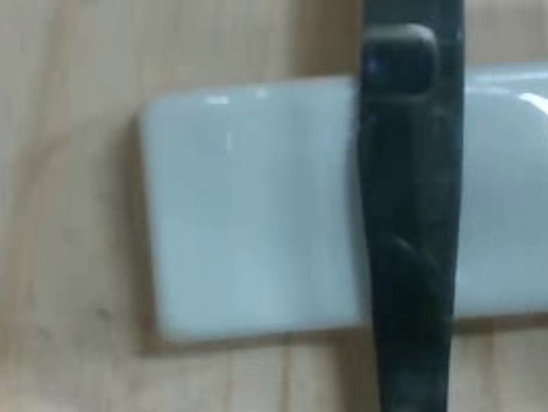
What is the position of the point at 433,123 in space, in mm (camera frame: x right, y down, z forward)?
(27, -14, 217)

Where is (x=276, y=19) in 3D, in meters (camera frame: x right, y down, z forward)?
(0.000, -0.035, 0.236)

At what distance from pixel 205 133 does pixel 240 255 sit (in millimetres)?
22

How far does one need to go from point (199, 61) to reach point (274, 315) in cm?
5.1

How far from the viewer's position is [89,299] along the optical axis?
0.23 meters

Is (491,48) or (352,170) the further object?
(491,48)

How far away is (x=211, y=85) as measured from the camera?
9.26 inches

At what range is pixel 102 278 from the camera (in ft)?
0.77

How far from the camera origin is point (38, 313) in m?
0.23

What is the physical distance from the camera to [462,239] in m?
0.22

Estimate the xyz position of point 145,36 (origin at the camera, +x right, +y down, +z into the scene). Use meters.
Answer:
(-0.024, -0.032, 0.235)

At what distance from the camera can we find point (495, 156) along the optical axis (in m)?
0.22

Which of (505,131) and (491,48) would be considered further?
(491,48)

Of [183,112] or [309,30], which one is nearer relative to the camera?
[183,112]

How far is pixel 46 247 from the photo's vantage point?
0.23 metres

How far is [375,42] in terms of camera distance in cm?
21.9

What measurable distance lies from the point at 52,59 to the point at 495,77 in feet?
0.27

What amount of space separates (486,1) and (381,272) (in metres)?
0.06

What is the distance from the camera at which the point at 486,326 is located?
237 millimetres

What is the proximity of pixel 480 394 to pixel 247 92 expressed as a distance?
73mm

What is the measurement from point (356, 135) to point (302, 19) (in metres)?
0.03
